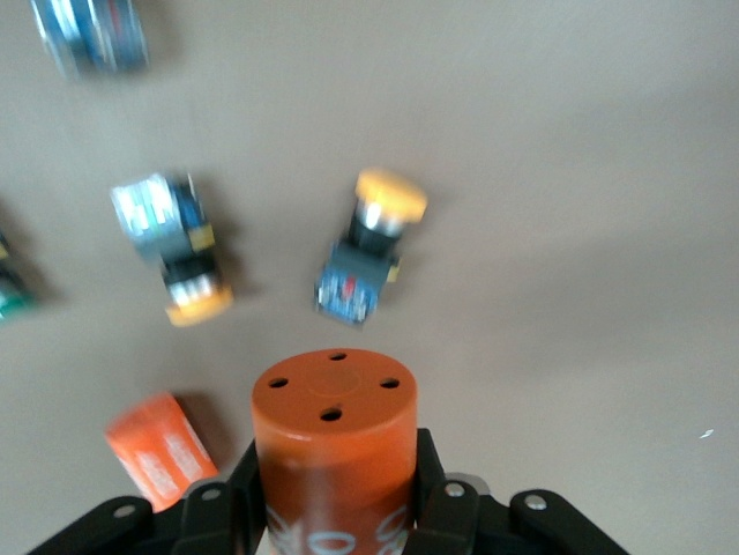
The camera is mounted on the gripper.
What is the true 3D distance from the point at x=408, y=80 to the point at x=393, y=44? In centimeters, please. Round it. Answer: 2 centimeters
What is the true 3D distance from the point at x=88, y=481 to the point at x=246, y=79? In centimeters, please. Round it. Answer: 33 centimeters
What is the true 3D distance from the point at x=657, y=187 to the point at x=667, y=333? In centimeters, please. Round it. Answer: 9 centimeters
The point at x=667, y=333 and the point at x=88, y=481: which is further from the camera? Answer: The point at x=88, y=481
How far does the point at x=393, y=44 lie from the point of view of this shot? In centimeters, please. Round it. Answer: 22 centimeters
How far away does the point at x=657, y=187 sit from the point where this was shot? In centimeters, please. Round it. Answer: 24 centimeters
